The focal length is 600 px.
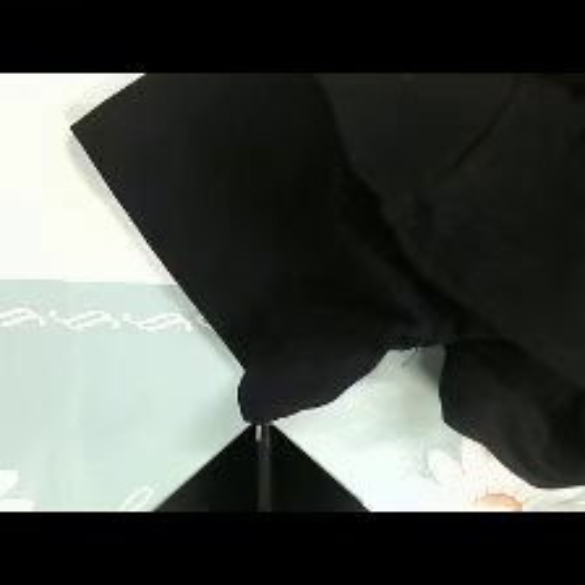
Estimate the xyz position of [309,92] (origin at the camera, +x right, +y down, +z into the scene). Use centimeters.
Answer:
(2.3, -9.5, 24.5)

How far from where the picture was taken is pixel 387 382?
33.3cm

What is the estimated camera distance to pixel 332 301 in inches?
10.59

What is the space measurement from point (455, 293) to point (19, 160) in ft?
0.67

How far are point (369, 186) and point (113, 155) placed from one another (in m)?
0.11

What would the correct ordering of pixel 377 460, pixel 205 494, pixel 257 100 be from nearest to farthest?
1. pixel 205 494
2. pixel 257 100
3. pixel 377 460

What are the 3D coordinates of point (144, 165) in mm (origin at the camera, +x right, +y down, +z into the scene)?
(-47, -68, 257)

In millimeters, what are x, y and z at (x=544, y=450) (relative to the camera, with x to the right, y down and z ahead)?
(132, 57, 273)

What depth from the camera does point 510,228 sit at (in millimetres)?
241

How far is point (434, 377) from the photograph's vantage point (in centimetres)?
33.4

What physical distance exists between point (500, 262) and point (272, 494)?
0.478 feet

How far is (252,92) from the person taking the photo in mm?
250

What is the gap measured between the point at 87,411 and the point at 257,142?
0.17 metres

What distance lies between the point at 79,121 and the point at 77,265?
0.222 ft

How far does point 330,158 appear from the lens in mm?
250

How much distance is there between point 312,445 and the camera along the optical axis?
1.117 ft

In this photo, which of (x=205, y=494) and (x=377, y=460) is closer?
(x=205, y=494)

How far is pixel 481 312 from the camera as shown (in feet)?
0.82

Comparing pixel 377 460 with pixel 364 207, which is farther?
pixel 377 460

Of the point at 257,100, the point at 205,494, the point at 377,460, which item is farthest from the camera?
the point at 377,460

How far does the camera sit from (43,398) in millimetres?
315

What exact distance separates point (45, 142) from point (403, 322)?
0.18 meters
